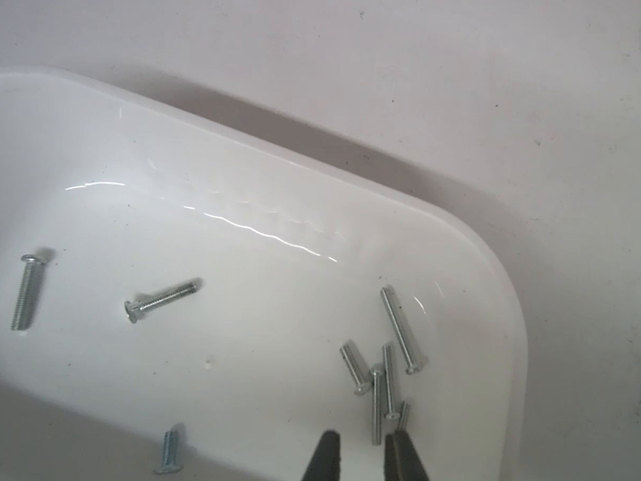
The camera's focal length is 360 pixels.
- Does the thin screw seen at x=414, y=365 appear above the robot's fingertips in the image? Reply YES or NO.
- YES.
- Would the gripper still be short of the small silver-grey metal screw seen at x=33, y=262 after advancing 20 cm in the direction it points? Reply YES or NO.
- NO
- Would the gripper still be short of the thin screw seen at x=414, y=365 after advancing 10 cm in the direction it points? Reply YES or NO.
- NO
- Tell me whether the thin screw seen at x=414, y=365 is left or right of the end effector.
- Right.
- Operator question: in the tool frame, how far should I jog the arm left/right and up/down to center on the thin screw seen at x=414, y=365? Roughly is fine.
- To center the thin screw seen at x=414, y=365 on the tool axis, the gripper moves 3 cm to the right and 5 cm down.
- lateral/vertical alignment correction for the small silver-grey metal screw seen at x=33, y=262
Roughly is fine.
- 16 cm to the left and 0 cm up in the gripper frame.
